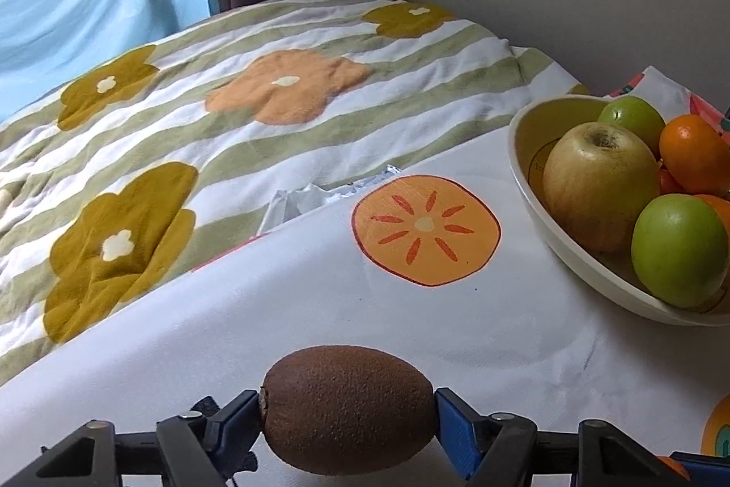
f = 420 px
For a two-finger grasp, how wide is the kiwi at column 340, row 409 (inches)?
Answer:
2.2
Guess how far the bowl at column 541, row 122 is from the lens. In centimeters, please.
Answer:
24.9
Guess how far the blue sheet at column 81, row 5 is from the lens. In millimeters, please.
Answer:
845
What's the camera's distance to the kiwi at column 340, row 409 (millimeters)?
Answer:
127
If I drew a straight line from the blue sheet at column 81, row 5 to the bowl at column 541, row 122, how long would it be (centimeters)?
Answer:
135.4
